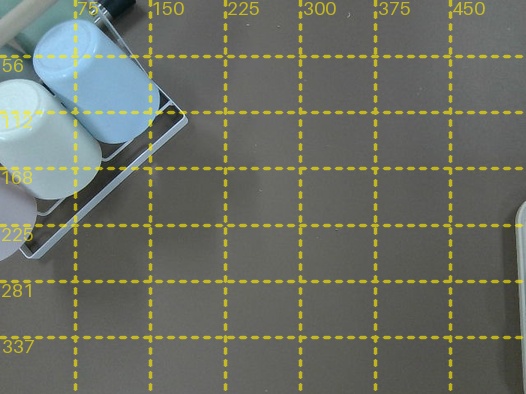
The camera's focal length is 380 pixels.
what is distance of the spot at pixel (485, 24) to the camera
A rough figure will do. 17 inches.
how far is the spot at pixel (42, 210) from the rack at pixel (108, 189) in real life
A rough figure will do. 3 inches.
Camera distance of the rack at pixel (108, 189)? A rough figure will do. 17 inches.
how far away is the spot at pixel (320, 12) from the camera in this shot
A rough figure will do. 18 inches.
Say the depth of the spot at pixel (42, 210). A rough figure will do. 17 inches.
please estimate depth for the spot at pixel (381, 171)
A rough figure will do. 16 inches.
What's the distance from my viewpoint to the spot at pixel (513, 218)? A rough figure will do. 15 inches.
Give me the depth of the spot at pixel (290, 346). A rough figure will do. 15 inches.
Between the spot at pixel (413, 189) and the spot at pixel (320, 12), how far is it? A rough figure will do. 9 inches.
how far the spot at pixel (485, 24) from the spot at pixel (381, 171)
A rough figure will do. 9 inches.
